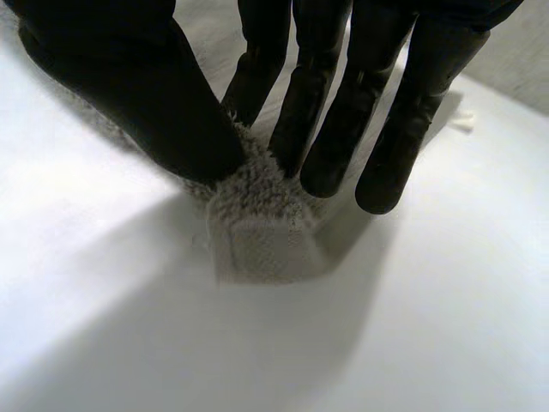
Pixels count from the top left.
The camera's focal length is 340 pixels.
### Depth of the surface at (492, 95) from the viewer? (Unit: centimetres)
Approximately 50.5 centimetres.

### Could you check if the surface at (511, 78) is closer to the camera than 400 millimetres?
No.

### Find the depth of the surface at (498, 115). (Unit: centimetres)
The camera is 42.6 centimetres from the surface at (498, 115).

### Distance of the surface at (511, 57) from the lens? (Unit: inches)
That's 20.0 inches.

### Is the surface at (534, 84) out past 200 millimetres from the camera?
Yes.

